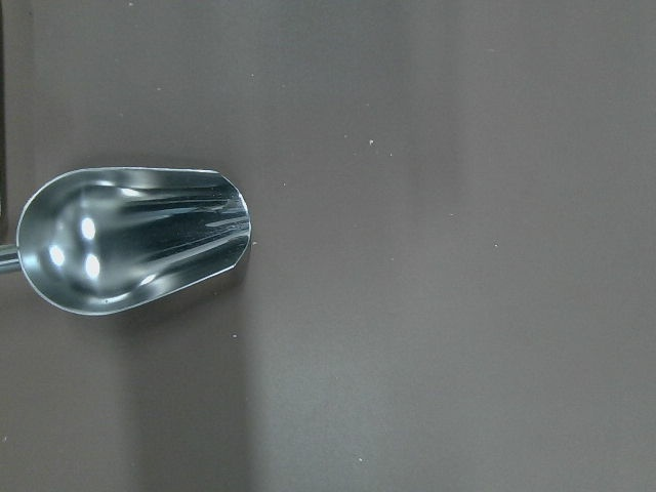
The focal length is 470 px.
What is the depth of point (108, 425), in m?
0.361
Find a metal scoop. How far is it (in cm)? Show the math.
Pixel: (132, 241)
Edge pixels: (126, 167), (126, 311)
Apparent size = 311 − 167 = 144 px
Real size ≈ 9.9 cm
Distance = focal length × real size ÷ apparent size = 470 × 9.9 ÷ 144 = 32.3 cm
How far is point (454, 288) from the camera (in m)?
0.356
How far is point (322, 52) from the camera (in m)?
0.347
